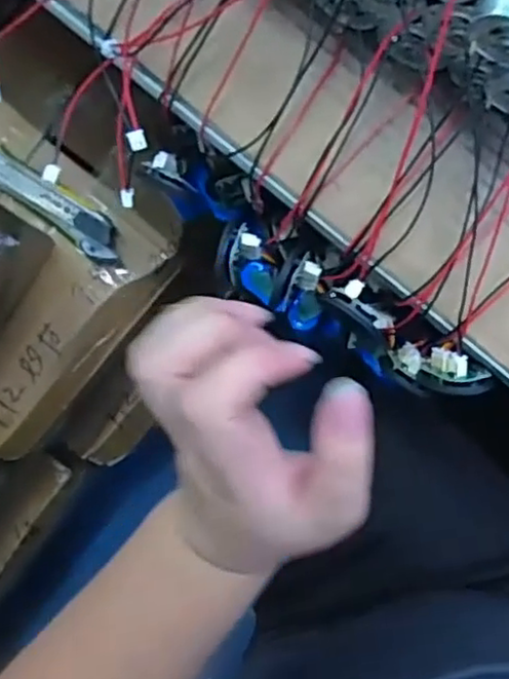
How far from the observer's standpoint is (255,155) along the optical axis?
12.86 inches

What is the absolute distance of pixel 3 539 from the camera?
76.5 cm

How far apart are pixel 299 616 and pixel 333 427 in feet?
0.85

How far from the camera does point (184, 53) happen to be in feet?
1.04

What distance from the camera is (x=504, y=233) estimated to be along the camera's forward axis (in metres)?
0.31

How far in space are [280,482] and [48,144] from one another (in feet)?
1.47

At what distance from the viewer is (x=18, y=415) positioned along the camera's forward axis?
0.60 metres

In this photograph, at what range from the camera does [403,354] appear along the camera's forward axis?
1.173 feet

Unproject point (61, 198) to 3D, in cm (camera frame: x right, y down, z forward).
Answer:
(-15.5, -11.6, 59.1)

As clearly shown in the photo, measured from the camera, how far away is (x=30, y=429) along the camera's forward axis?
61.7 centimetres

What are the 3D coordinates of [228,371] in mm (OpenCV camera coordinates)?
(-8, 11, 235)

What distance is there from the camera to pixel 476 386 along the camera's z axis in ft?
1.06

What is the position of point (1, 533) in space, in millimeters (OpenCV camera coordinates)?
(-257, 202, 760)

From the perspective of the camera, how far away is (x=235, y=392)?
9.15 inches
